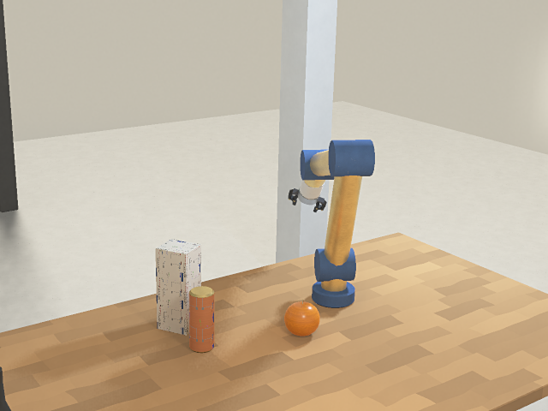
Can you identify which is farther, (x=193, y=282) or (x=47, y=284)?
(x=47, y=284)

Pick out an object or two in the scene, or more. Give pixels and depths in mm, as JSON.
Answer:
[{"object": "box", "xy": [176, 283], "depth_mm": 1823}]

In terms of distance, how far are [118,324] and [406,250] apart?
34.88 inches

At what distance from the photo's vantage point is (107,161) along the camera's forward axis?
572.3 cm

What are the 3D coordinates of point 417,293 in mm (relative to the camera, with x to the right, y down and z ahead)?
(358, 219, 2100)

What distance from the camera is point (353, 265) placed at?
6.522ft

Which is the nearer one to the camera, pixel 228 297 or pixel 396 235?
pixel 228 297

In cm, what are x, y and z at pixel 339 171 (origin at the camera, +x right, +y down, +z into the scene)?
(14.0, -7.2, 179.8)

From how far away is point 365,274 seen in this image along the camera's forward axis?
2.208 m

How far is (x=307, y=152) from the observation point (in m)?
2.182

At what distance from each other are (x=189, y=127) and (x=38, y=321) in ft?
11.690

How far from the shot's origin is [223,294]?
6.782 ft

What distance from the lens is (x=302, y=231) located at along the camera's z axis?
3.666 metres

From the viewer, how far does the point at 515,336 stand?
1888 millimetres

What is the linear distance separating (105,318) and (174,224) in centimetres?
262.2

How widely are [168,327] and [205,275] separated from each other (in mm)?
2020

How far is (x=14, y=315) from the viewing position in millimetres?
3436

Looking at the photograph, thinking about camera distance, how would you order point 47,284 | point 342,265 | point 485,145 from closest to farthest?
point 342,265
point 47,284
point 485,145
